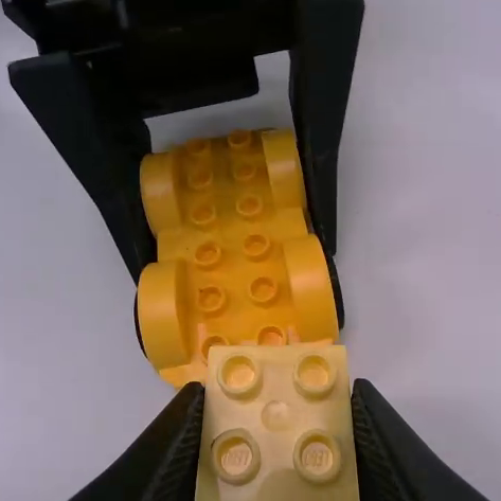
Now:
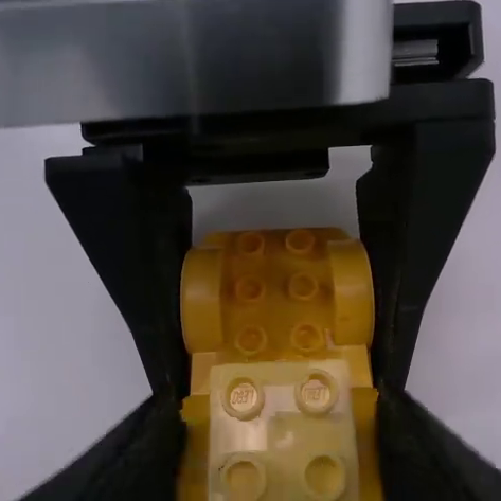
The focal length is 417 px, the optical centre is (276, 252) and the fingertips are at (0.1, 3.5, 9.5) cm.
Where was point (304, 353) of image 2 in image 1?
[249, 218]
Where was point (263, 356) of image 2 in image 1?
[214, 225]
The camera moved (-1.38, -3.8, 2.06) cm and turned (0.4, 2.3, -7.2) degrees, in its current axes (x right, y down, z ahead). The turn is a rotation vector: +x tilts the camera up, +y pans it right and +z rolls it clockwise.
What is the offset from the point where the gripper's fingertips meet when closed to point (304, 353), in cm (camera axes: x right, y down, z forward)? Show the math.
Same point in image 1: (249, 218)
Lens distortion: small
Without the rotation = (249, 218) rotated by (-0.4, -2.3, 7.2) degrees = (237, 217)
Disparity in y = 217 - 353 = -136 px
Pixels from centre = 217 - 252 = -35 px
Depth = (focal length × move down - pixels from centre × move ahead) / disparity = (417 × (-3.8) - (-35) × 2.06) / (-136) = (-1584.6 - (-72.1)) / (-136) = -1512.5 / (-136) = 11.1 cm
Right of the camera = (x - centre x) × depth / focal length = (304 - 276) × 11.1 / 417 = 0.7 cm
Down from the camera = (y - centre y) × depth / focal length = (353 - 252) × 11.1 / 417 = 2.7 cm
From the fingertips = (right, down, depth) - fingertips = (0.7, 2.7, 11.1) - (0.1, 3.5, 9.5) = (0.6, -0.8, 1.6) cm
If I closed now, would that point be between the fingertips? no
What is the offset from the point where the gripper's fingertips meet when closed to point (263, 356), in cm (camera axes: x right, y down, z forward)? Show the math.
Same point in image 1: (214, 225)
Lens distortion: small
Without the rotation = (214, 225) rotated by (-0.4, -2.3, 7.2) degrees = (201, 219)
Disparity in y = 219 - 356 = -137 px
Pixels from centre = 219 - 252 = -33 px
Depth = (focal length × move down - pixels from centre × move ahead) / disparity = (417 × (-3.8) - (-33) × 2.06) / (-137) = (-1584.6 - (-67.98)) / (-137) = -1516.62 / (-137) = 11.1 cm
Right of the camera = (x - centre x) × depth / focal length = (263 - 276) × 11.1 / 417 = -0.3 cm
Down from the camera = (y - centre y) × depth / focal length = (356 - 252) × 11.1 / 417 = 2.8 cm
From the fingertips = (right, down, depth) - fingertips = (-0.3, 2.8, 11.1) - (0.1, 3.5, 9.5) = (-0.4, -0.7, 1.6) cm
If I closed now, would that point be between the fingertips? no
